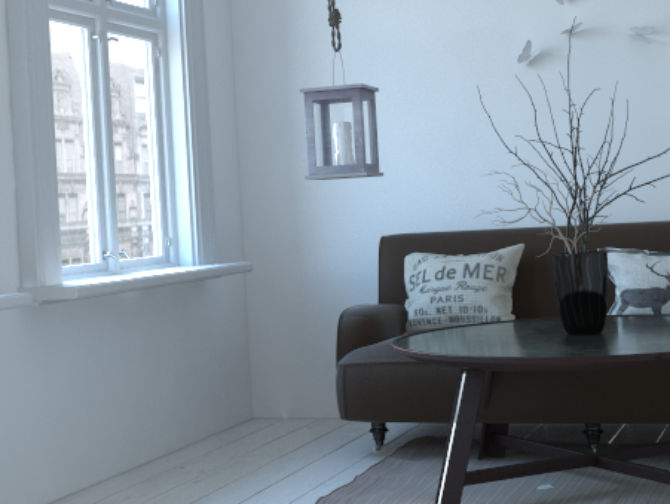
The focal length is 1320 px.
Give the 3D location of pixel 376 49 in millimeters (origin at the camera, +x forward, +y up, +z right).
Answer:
(5931, 915, 188)

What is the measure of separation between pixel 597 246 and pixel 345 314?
3.53 ft

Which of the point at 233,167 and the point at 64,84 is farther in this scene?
the point at 233,167

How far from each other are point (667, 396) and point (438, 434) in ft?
3.90

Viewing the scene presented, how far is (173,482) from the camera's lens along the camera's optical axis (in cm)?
482

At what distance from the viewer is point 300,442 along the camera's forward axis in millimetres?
5508

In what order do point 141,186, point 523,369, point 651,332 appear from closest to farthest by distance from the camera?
point 523,369
point 651,332
point 141,186

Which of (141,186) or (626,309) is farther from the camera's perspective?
(141,186)

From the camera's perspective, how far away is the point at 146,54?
5536 mm

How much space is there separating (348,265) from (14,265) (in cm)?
196

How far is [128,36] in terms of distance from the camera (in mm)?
5354

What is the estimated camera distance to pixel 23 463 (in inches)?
175

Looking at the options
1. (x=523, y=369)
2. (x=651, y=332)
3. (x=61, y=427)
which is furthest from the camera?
(x=61, y=427)

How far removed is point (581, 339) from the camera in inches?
166

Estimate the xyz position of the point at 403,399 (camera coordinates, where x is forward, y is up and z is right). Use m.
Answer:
(4.93, -0.55, 0.25)

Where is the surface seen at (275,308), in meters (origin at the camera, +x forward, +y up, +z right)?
(6.16, -0.26, -0.28)

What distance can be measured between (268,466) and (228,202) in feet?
4.87

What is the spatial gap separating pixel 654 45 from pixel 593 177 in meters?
0.61

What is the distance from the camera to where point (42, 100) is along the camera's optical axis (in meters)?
4.51

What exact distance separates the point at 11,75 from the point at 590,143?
2.50m

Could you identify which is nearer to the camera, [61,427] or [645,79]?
[61,427]

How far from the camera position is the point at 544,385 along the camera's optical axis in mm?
4746

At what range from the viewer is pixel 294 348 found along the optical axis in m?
6.14
